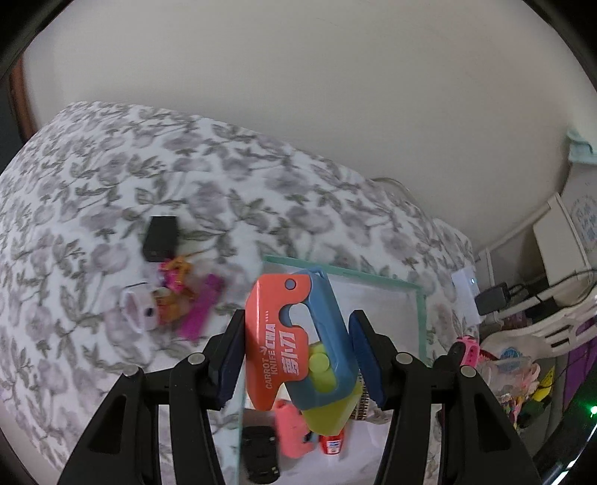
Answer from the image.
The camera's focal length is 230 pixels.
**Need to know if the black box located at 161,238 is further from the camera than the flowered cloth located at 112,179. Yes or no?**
No

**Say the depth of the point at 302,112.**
I'd say 0.368 meters.

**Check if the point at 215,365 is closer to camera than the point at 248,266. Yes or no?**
Yes

